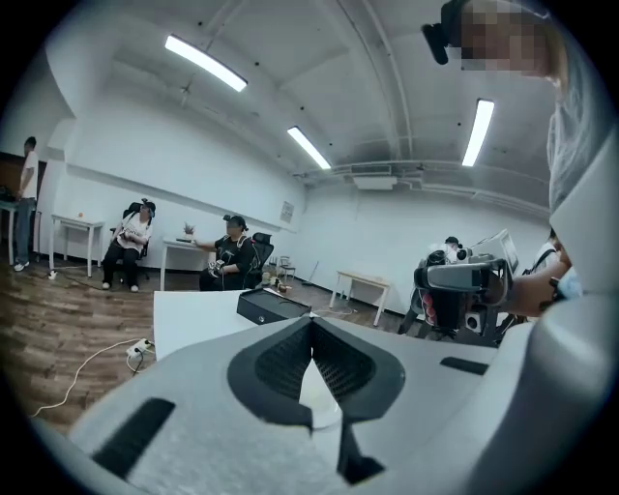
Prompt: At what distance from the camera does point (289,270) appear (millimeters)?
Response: 4038 mm

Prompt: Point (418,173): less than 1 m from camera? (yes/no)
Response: no

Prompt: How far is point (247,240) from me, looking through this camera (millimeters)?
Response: 1598 mm

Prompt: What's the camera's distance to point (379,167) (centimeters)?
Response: 253 cm

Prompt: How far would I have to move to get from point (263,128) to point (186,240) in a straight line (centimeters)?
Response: 255 cm

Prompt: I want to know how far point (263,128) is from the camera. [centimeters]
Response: 242 cm

